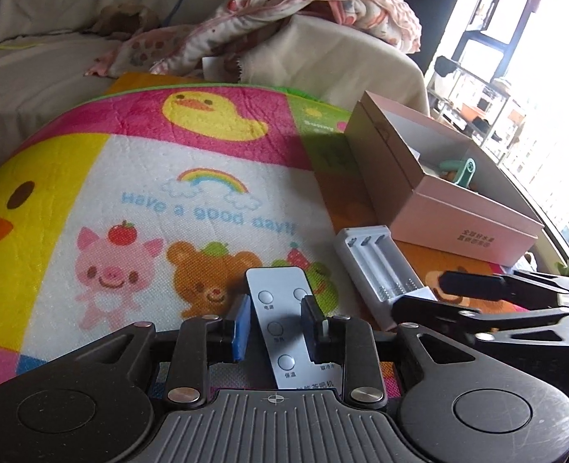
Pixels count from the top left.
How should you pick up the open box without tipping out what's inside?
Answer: Grip it gently by one of its side walls and keep it level as you lift.
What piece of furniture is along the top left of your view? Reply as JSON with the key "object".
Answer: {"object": "sofa"}
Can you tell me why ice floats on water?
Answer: Water expands as it freezes, so ice is less dense than liquid water.
How far is the cartoon play mat at (108,188) from where the picture was taken?
Answer: 7.6in
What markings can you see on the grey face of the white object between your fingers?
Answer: Small pale round spots
Camera-to-beige sofa at (46,60) range?
Answer: 19.7in
Any idea how far the cartoon play mat at (108,188) is from the box at (431,188)?
Answer: 9.4in
